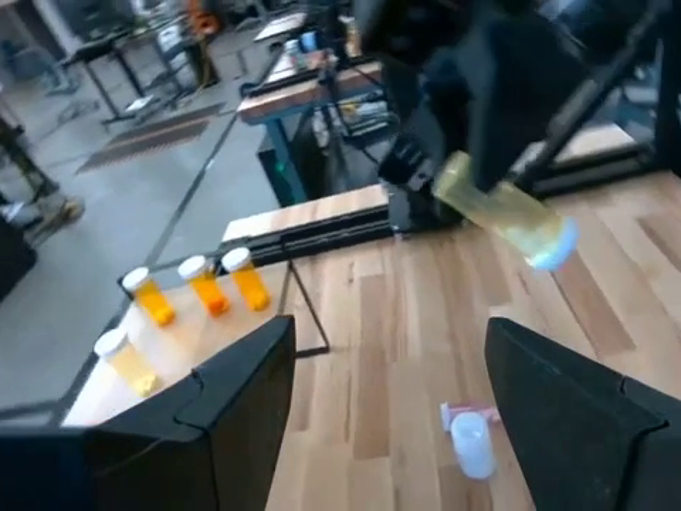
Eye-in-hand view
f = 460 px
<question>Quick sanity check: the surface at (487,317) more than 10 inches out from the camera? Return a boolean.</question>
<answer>True</answer>
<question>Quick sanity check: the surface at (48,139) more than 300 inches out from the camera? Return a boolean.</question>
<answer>False</answer>
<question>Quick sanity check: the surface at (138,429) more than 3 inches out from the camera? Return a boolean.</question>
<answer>False</answer>
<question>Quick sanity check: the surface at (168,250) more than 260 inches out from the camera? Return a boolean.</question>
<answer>False</answer>
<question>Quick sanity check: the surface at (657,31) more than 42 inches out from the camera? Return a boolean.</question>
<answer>False</answer>
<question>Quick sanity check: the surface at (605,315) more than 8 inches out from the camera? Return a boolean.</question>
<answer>True</answer>
